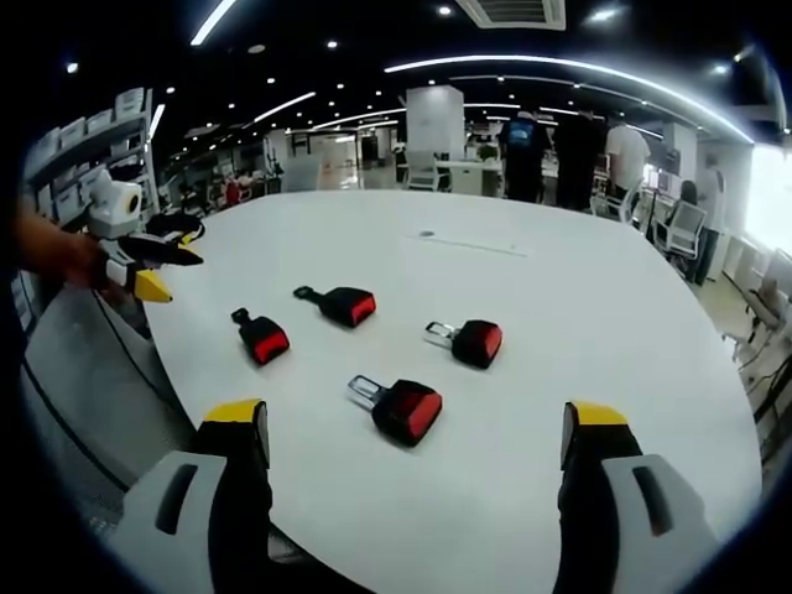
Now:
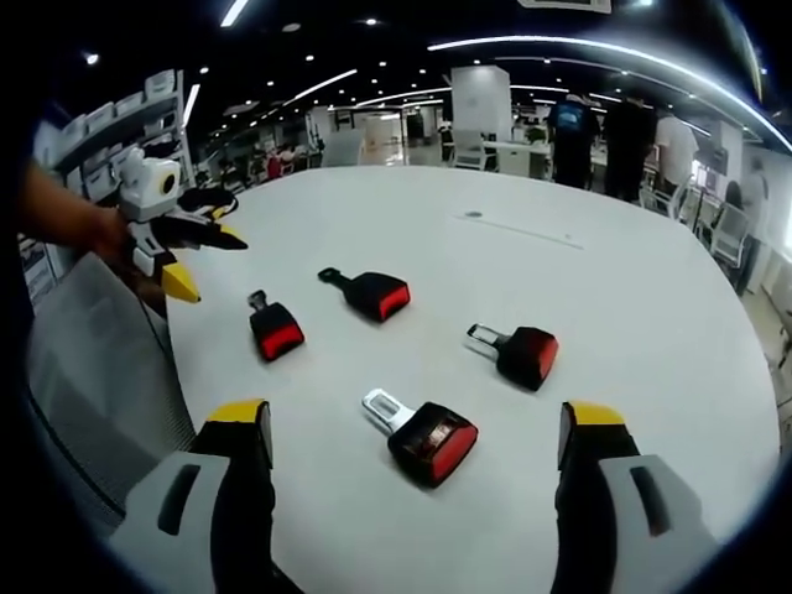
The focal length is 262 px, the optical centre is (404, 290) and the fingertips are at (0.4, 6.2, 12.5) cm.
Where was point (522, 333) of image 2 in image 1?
[470, 325]
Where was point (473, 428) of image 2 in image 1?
[438, 395]
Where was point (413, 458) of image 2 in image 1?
[394, 421]
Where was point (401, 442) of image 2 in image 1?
[383, 410]
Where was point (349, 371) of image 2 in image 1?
[331, 367]
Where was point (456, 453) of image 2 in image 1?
[427, 415]
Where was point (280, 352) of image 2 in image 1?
[270, 356]
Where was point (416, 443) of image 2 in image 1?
[395, 408]
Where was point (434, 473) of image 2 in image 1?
[412, 432]
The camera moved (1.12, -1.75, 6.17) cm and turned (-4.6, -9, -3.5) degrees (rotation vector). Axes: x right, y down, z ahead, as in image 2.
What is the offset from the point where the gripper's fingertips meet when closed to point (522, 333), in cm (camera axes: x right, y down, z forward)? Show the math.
Match in image 1: (470, 325)
Lens distortion: too large to triangulate
Depth ≈ 23.3 cm
Right of the camera ≈ 11.4 cm
Down from the camera ≈ 4.2 cm
From the fingertips = (right, down, depth) − fingertips = (11.4, 4.2, 23.3) − (0.4, 6.2, 12.5) = (11.0, -2.0, 10.8) cm
Would closing now pinch that exact spot? no
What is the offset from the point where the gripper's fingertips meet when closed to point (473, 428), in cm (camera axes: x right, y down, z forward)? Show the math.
Match in image 1: (438, 395)
Lens distortion: too large to triangulate
Depth ≈ 16.2 cm
Right of the camera ≈ 4.8 cm
Down from the camera ≈ 9.8 cm
From the fingertips = (right, down, depth) − fingertips = (4.8, 9.8, 16.2) − (0.4, 6.2, 12.5) = (4.4, 3.6, 3.7) cm
Would closing now pinch that exact spot? no
